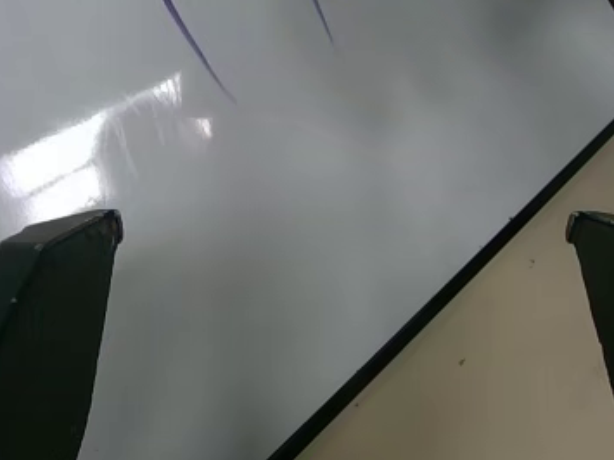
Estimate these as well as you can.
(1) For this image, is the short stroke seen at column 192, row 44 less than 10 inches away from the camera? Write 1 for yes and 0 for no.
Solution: 1
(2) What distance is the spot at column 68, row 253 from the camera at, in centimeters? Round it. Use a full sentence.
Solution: The distance from the camera to the spot at column 68, row 253 is 8 centimeters.
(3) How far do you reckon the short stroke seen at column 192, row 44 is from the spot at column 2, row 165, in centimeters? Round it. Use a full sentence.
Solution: The distance separating the short stroke seen at column 192, row 44 and the spot at column 2, row 165 is roughly 6 centimeters.
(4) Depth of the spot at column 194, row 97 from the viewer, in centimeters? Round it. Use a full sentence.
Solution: The spot at column 194, row 97 appears at a camera distance of 17 centimeters.
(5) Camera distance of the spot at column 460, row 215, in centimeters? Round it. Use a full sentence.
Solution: The spot at column 460, row 215 appears at a camera distance of 21 centimeters.
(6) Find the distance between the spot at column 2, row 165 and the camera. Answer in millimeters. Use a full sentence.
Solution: The spot at column 2, row 165 appears at a camera distance of 144 millimeters.
